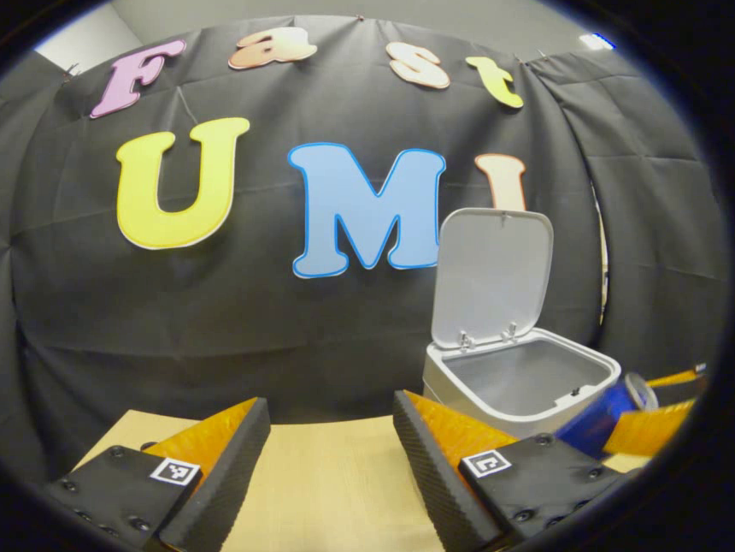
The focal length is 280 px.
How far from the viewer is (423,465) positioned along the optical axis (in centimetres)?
8.3

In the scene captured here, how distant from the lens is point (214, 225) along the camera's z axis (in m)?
0.511

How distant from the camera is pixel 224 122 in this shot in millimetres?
494

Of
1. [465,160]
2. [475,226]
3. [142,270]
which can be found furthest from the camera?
[465,160]

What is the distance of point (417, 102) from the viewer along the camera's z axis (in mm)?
628

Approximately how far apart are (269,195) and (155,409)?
0.713 m

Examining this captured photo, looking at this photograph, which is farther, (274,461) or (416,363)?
(416,363)

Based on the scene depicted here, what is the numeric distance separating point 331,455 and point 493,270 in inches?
18.97

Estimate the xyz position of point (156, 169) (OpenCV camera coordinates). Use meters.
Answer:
(-0.477, -0.290, 0.450)

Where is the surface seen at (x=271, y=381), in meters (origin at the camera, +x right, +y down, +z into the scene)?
(-0.219, 0.285, 0.572)

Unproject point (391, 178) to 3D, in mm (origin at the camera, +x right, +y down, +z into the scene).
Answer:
(65, -261, 612)

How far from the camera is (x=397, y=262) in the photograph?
2.067ft

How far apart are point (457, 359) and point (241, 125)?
2.329 feet

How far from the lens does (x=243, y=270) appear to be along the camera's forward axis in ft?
1.762

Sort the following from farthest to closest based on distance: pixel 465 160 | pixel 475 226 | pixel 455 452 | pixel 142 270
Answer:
1. pixel 465 160
2. pixel 142 270
3. pixel 475 226
4. pixel 455 452

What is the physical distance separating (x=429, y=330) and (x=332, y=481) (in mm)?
465

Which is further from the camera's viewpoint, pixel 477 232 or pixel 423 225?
pixel 423 225

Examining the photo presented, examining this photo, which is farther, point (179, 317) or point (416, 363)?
point (416, 363)

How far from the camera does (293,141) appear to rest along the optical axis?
0.548 m

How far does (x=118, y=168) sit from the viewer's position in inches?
16.09

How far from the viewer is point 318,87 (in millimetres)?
550

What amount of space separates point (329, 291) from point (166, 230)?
0.405 meters

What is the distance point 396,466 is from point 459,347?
0.292 metres
